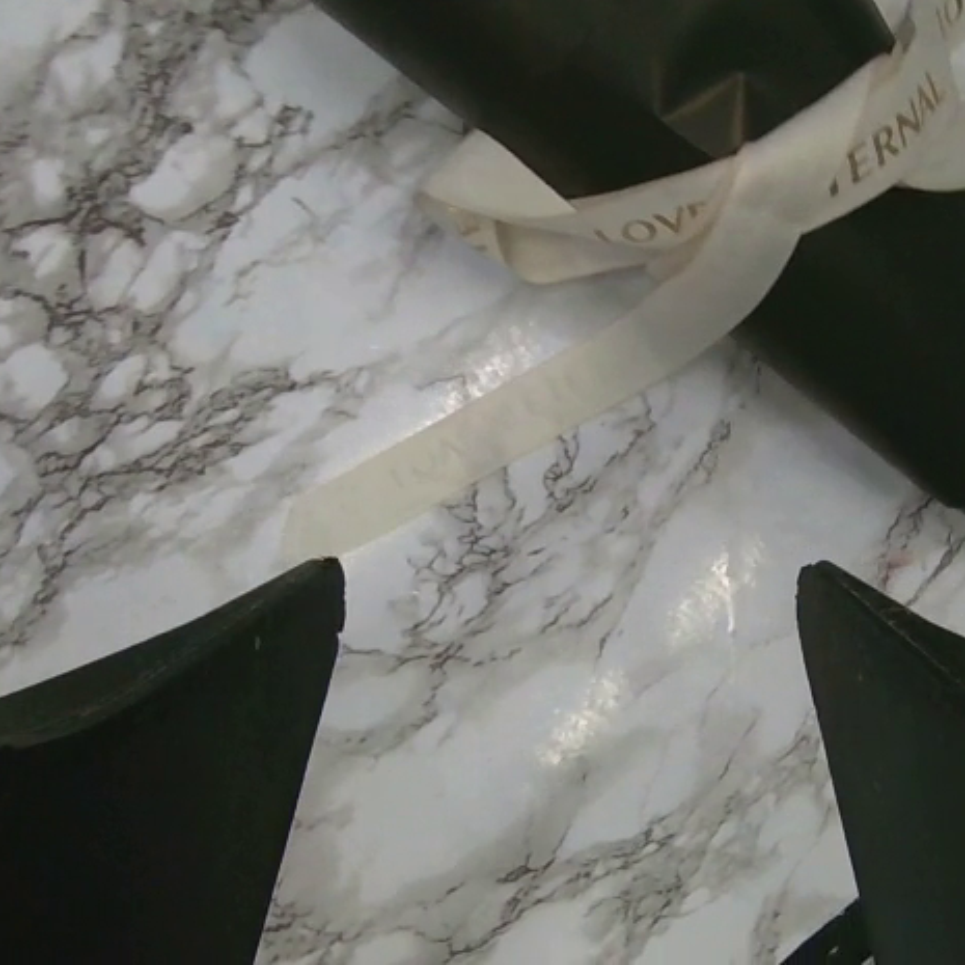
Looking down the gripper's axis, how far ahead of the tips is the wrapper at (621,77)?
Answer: approx. 0.129 metres
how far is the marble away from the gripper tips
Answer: approx. 0.208 metres
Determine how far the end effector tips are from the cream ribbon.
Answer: approx. 0.114 metres
